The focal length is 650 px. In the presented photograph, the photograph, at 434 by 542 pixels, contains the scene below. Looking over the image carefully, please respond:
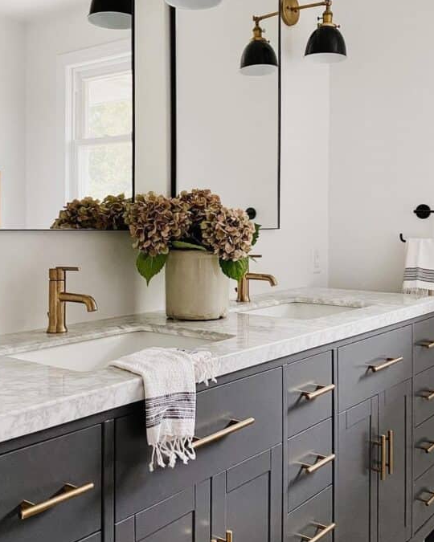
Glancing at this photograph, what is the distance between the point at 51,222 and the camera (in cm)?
173

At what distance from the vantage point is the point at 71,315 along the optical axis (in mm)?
1794

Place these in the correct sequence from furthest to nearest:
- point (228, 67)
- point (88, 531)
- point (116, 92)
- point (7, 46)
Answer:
1. point (228, 67)
2. point (116, 92)
3. point (7, 46)
4. point (88, 531)

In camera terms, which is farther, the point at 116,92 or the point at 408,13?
the point at 408,13

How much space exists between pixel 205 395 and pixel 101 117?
2.99ft

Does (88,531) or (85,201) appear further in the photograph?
(85,201)

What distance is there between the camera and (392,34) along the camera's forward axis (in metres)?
2.73

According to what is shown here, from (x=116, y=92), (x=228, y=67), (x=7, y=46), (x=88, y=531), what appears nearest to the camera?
(x=88, y=531)

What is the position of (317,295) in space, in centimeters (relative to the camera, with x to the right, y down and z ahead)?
(39, 9, 251)

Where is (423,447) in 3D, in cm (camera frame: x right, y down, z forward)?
(74, 64, 233)

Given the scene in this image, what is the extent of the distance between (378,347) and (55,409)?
49.7 inches

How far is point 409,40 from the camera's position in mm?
2691

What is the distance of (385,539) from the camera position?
207 cm

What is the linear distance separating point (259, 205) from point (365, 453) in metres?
1.01

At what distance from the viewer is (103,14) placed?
1.84 metres

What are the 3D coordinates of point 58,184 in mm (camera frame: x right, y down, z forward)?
(-416, -227, 1728)

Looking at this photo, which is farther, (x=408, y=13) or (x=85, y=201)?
(x=408, y=13)

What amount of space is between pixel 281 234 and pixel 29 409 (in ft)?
5.92

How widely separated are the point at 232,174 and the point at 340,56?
2.07ft

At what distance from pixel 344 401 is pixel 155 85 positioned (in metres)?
1.11

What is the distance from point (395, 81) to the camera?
8.95 ft

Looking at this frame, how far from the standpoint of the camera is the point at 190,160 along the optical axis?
7.10ft

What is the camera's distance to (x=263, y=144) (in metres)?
2.51
